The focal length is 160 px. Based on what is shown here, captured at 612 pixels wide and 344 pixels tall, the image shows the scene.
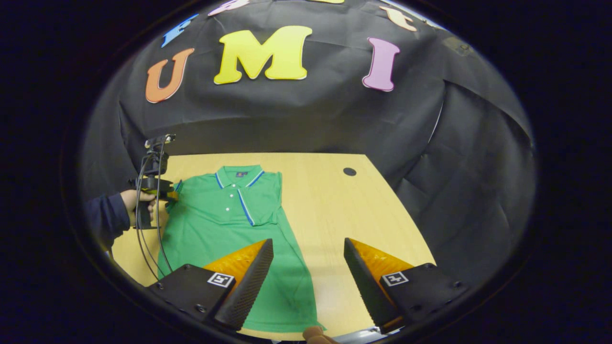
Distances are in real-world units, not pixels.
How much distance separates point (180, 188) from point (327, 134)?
62.6cm

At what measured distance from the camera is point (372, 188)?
0.515m

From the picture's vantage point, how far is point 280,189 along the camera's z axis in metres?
0.472

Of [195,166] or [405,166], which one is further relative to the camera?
[405,166]

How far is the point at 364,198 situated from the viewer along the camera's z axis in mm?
466

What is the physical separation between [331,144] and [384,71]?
44.2cm

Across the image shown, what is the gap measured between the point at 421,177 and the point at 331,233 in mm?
742

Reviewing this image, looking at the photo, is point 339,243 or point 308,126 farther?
point 308,126

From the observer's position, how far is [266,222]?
1.150ft

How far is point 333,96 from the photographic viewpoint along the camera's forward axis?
19.55 inches

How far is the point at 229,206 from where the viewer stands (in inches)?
15.22

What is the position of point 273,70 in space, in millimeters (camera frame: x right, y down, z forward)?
(-116, -420, 409)

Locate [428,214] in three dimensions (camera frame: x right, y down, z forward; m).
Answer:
(0.744, 0.267, 0.697)

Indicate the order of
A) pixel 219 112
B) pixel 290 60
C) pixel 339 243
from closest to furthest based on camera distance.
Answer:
pixel 339 243 < pixel 290 60 < pixel 219 112

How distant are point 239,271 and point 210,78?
2.167 feet

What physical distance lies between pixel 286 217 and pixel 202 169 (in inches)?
16.50

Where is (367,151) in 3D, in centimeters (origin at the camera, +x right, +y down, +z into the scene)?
(29.4, -13.3, 69.5)

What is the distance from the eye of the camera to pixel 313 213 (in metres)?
0.403

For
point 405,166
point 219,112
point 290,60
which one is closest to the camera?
point 290,60

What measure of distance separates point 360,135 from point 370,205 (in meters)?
0.364

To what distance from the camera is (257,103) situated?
1.605 ft

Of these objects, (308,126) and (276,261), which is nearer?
(276,261)

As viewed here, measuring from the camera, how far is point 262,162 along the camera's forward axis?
1.972 feet
